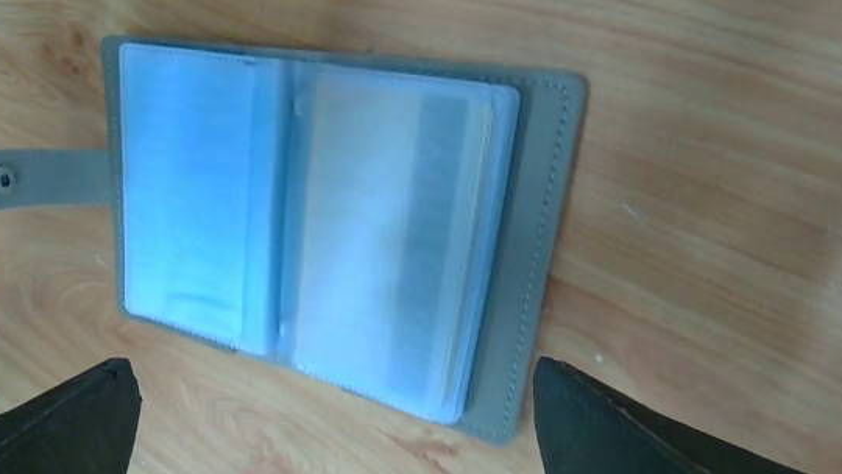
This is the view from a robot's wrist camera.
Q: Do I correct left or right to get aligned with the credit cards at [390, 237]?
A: Right
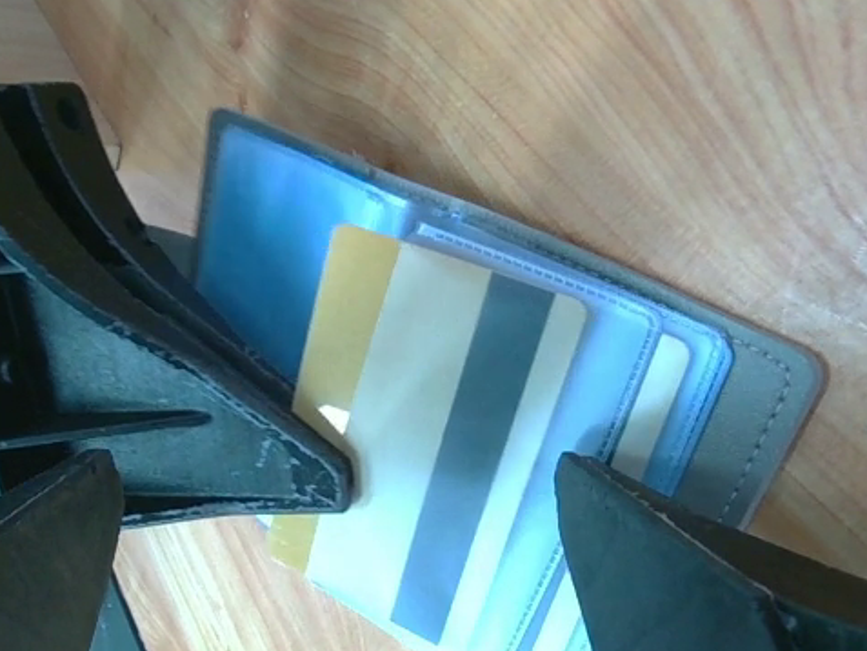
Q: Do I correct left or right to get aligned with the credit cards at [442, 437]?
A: Right
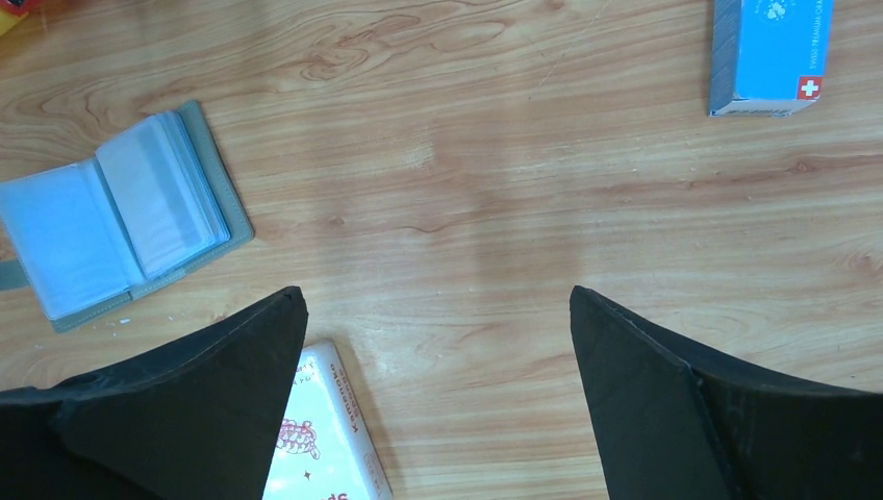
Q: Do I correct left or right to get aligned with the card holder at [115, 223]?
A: Left
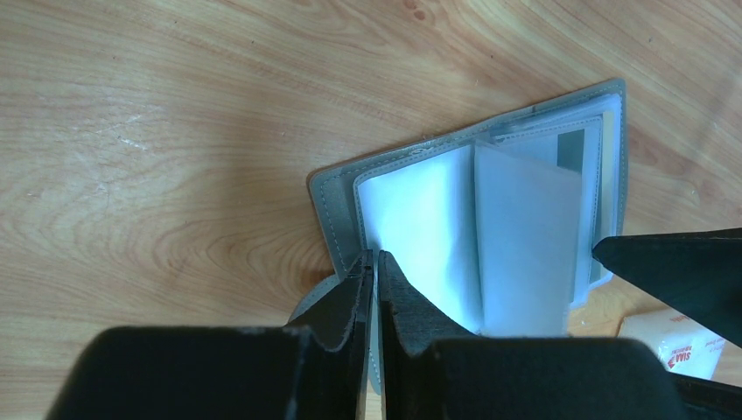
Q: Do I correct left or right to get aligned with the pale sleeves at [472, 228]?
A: Right
